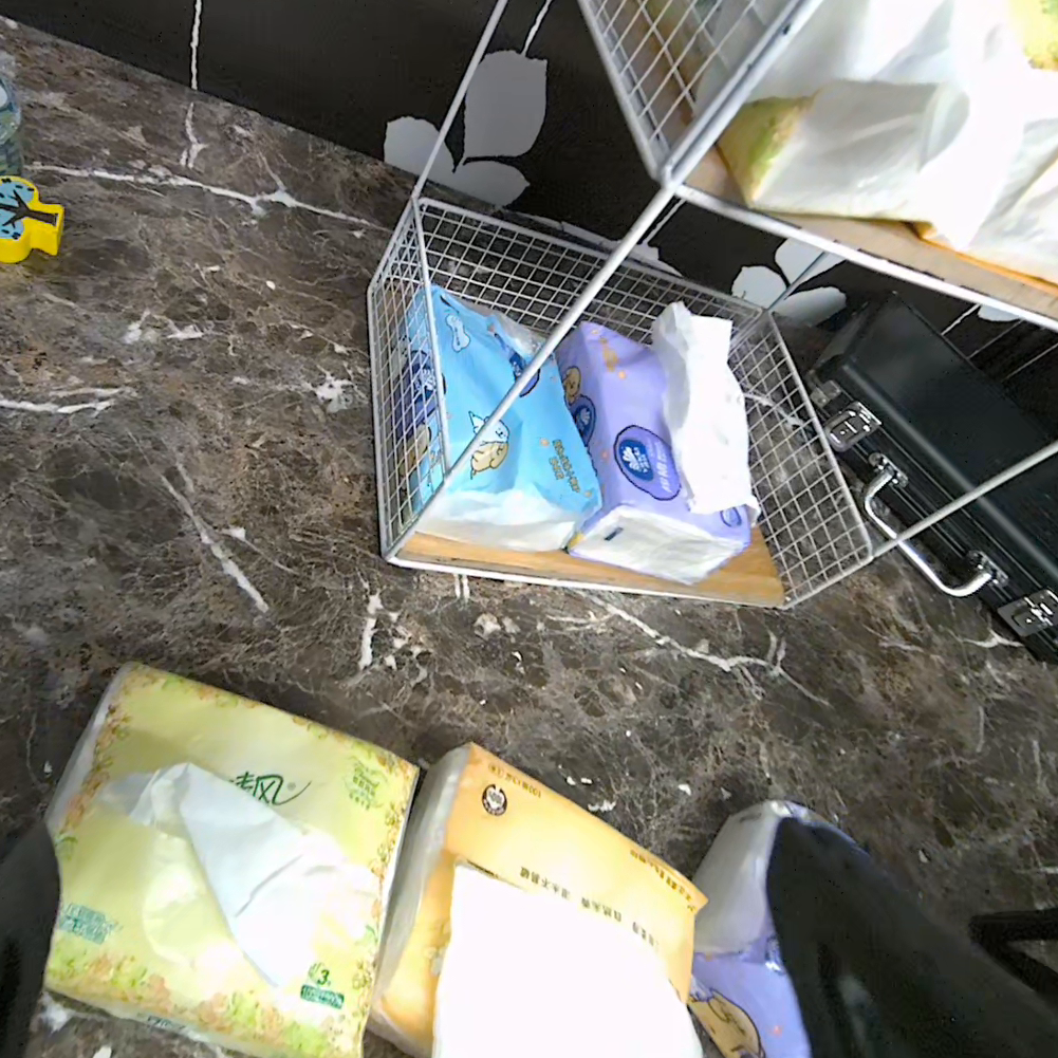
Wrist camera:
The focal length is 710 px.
Question: In relation to the white tissue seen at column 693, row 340, is the black case seen at column 926, row 429 right or left in the image?
Answer: Right.

Question: Ignoring left and right, is the black case seen at column 926, row 429 up or down from the floral pale-yellow pack in the picture?
Answer: Up.

Question: If someone slid the floral pale-yellow pack over to the white tissue, would it travel up or down in the frame?
Answer: Up.

Question: The white tissue stays where it is. Does the floral pale-yellow pack need to be moved left or right to reach it?
Answer: Right.

Question: Estimate the width of the floral pale-yellow pack: is it above 3.2 inches? Write 1 for yes and 0 for no.
Answer: 1

Question: The white tissue is where the floral pale-yellow pack needs to go. Does it have to move closer to the camera or farther from the camera?
Answer: Farther.

